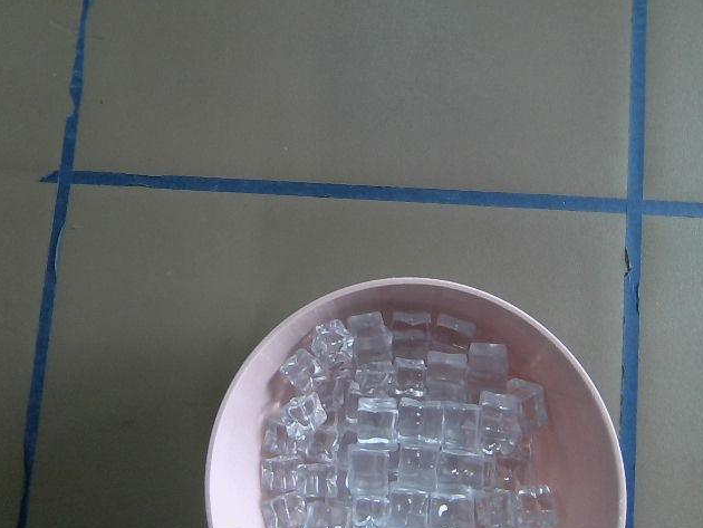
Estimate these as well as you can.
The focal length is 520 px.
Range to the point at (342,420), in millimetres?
300 mm
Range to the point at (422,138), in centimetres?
36.3 cm
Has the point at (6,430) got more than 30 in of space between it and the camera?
no
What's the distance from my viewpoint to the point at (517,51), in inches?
14.3 in
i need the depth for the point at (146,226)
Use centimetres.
37.4 cm
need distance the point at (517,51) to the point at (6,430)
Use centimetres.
45.2 cm
